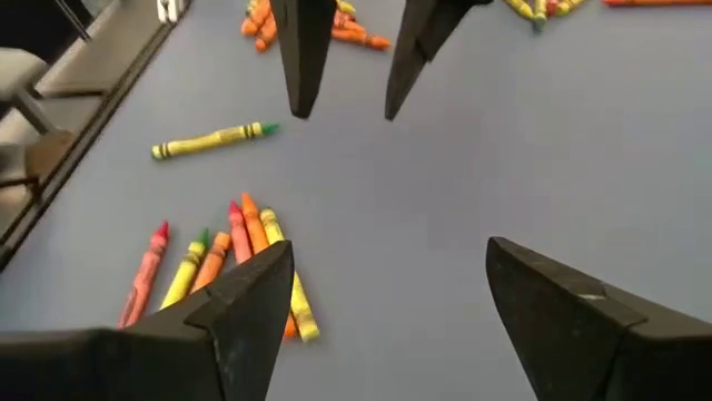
Less than 300 millimeters between the lens and the surface at <336, 285>? Yes or no?
yes
What's the camera's distance to the surface at <504, 372> (mm)? Tell me briefly.
Maybe 152 millimeters.
Can you tell how far the surface at <531, 113> is from the camera (mm)? Tell me briefly.
I'd say 242 millimeters.
What's the distance from my viewpoint to the surface at <551, 208> (mm)? Tell me briefly.
About 197 millimeters from the camera.
In this image, which is closer: the surface at <104, 87> or the surface at <345, 301>? Tell me briefly.
Should be the surface at <345, 301>.
depth of the surface at <171, 185>
[mm] Tell me briefly.
The camera is 241 millimeters from the surface at <171, 185>.
dist the surface at <504, 372> to the surface at <336, 285> (mm)? Tell me briefly.
It's about 84 millimeters.
